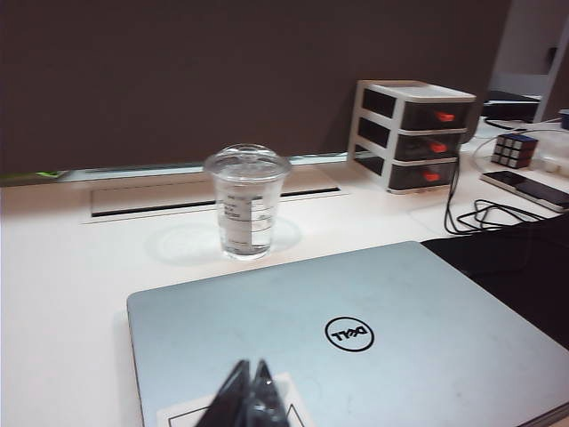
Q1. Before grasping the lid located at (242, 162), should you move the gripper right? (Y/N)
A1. N

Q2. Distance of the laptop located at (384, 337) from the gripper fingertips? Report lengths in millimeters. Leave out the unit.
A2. 256

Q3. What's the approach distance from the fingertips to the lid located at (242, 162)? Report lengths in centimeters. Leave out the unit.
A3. 34.3

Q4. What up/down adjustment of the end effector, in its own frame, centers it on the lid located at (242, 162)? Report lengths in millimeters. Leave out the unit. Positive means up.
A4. -82

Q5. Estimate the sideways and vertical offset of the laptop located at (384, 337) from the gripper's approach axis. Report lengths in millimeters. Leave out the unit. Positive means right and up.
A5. 83, -167

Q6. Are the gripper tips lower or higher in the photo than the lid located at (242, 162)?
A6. lower

